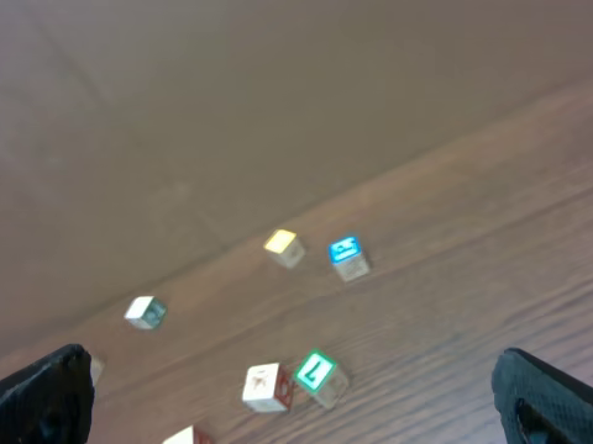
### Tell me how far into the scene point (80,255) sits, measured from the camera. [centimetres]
About 56.0 centimetres from the camera.

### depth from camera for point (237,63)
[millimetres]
It's about 430 millimetres away.

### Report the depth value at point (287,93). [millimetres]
I'd estimate 453 millimetres.

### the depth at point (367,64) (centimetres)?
Estimated at 44.4 centimetres.

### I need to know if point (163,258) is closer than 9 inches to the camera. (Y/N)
N

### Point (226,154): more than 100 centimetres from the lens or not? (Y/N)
N

